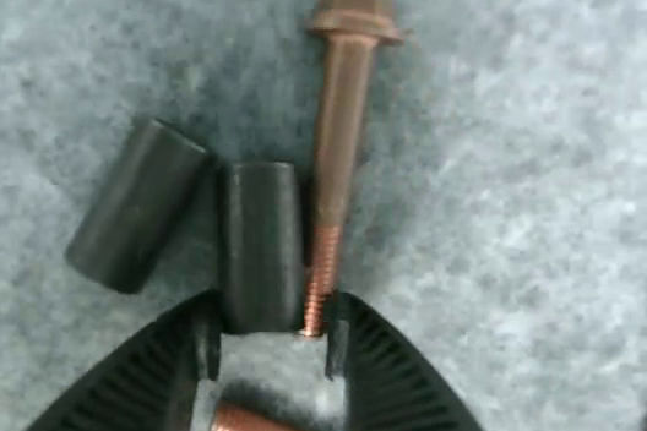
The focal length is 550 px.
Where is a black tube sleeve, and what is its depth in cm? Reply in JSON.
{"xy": [261, 245], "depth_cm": 10.7}
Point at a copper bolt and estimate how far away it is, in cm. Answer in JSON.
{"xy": [341, 119], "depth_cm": 11.5}
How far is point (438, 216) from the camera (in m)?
0.126
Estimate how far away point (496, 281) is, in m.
0.128
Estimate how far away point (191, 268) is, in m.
0.124
